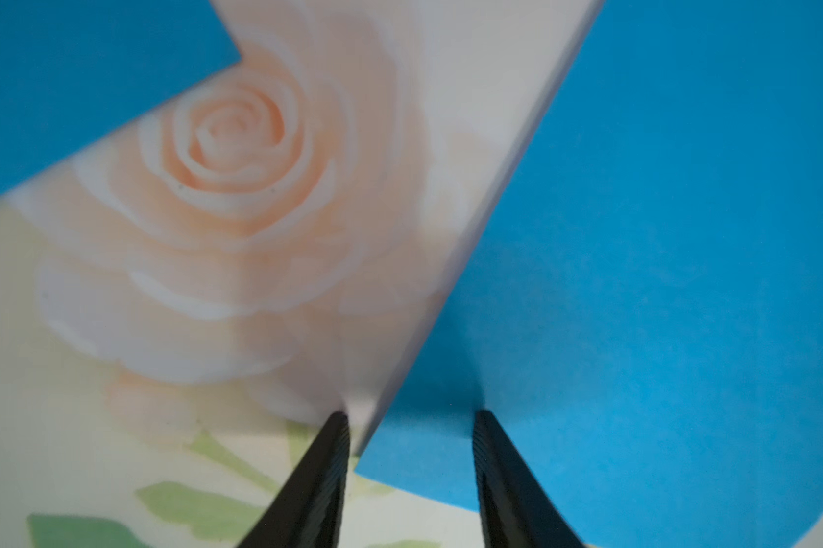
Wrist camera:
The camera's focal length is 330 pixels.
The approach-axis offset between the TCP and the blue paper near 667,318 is 0.01 meters.
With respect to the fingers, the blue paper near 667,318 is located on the right.
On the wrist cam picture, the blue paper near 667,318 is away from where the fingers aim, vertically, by 0.03 meters up.
